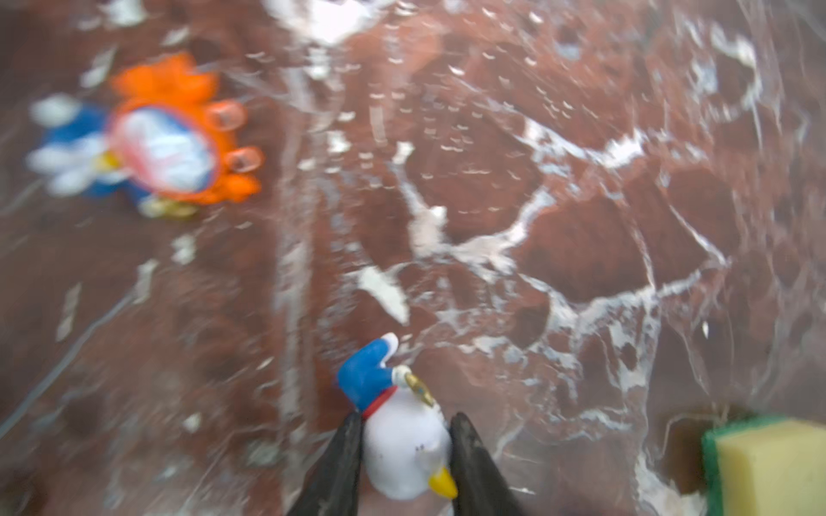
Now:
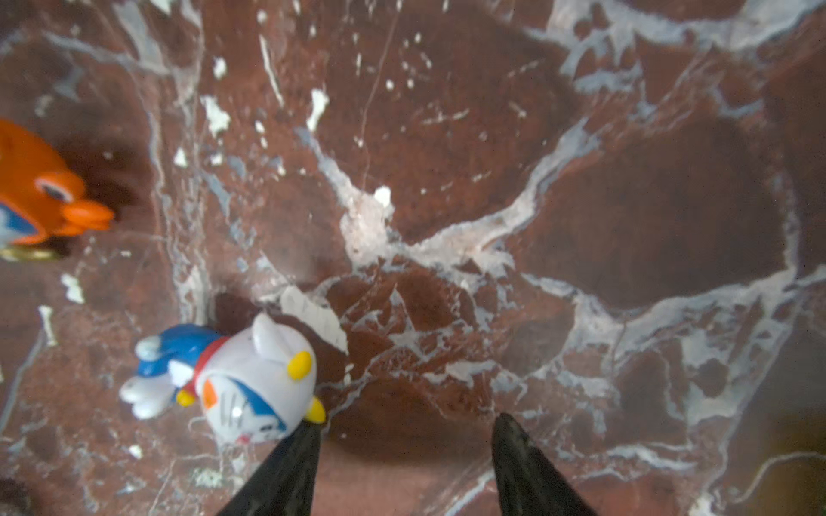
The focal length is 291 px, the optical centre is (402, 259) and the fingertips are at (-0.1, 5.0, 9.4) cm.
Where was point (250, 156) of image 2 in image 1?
[356, 172]
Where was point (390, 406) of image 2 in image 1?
[434, 373]
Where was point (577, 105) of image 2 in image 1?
[542, 178]
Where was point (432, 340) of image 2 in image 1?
[465, 317]
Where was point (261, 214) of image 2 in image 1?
[357, 211]
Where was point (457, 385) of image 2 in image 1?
[481, 355]
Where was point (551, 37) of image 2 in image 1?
[527, 142]
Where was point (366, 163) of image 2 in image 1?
[429, 189]
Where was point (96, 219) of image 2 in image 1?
[243, 191]
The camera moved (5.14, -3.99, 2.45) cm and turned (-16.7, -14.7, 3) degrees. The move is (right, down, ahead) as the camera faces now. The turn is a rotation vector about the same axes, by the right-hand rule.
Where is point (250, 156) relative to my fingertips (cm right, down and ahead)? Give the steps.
Match in image 1: (356, 172)
Lens distortion: small
Corrected for the turn = (356, 172) rotated by (16.7, 14.7, -3) degrees = (423, 70)
Shift in x = 423 − 250 = 173 px
Pixels from centre = 423 − 402 = 21 px
Depth = (focal length × move right − pixels from centre × move ahead) / shift = (291 × 5.14 − 21 × 2.45) / 173 = (1495.74 − 51.45) / 173 = 1444.29 / 173 = 8.3 cm
Right of the camera ≈ -4.4 cm
Down from the camera ≈ -2.8 cm
Offset = (right, down, depth) − fingertips = (-4.4, -2.8, 8.3) − (-0.1, 5.0, 9.4) = (-4.3, -7.8, -1.1) cm
Would closing now pinch that exact spot? no
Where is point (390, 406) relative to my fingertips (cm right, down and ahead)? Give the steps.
Match in image 1: (434, 373)
Lens distortion: small
Corrected for the turn = (434, 373) rotated by (16.7, 14.7, -3) degrees = (513, 283)
Shift in x = 513 − 390 = 123 px
Pixels from centre = 513 − 402 = 111 px
Depth = (focal length × move right − pixels from centre × move ahead) / shift = (291 × 5.14 − 111 × 2.45) / 123 = (1495.74 − 271.95) / 123 = 1223.79 / 123 = 9.9 cm
Right of the camera ≈ -0.4 cm
Down from the camera ≈ 4.7 cm
Offset = (right, down, depth) − fingertips = (-0.4, 4.7, 9.9) − (-0.1, 5.0, 9.4) = (-0.3, -0.3, 0.5) cm
Would closing now pinch that exact spot? maybe
